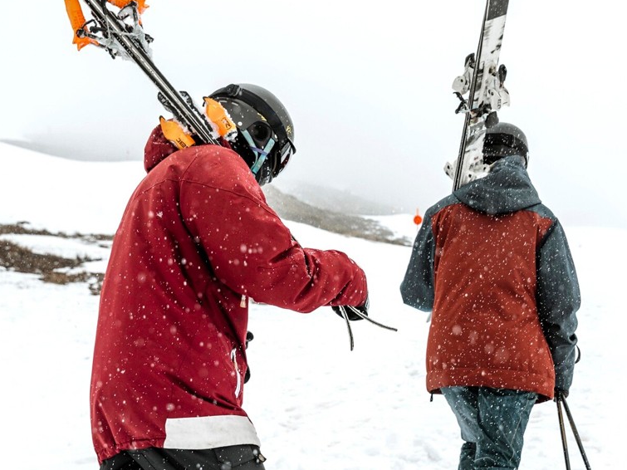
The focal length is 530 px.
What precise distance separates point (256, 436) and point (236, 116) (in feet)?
4.11

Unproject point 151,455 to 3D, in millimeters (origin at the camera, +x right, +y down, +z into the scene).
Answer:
(-452, 615, 1485)

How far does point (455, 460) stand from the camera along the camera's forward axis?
427 cm

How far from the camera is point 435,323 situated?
2727 mm

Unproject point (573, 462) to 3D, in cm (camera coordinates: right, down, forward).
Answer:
(199, 174, 407)

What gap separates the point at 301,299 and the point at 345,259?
29 centimetres

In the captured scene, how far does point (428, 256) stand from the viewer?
2956 millimetres

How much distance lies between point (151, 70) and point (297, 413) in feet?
14.0

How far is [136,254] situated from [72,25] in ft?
2.99

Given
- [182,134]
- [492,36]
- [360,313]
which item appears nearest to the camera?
[182,134]

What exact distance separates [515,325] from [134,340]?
5.74 feet

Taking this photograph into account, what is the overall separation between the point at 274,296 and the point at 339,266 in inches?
11.9

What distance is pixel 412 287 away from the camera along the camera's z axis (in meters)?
3.04

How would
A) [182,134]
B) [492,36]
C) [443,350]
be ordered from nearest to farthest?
1. [182,134]
2. [443,350]
3. [492,36]

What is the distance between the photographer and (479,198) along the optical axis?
2.61m

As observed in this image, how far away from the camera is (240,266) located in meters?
1.54

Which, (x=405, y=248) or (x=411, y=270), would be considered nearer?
(x=411, y=270)

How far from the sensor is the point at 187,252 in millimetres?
1575

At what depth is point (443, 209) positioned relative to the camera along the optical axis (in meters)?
2.82

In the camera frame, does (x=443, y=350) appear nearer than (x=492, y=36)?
Yes

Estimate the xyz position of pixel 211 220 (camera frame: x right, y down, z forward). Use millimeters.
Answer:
(-293, -42, 1525)

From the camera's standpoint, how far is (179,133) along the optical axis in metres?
1.86

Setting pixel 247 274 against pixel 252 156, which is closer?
pixel 247 274
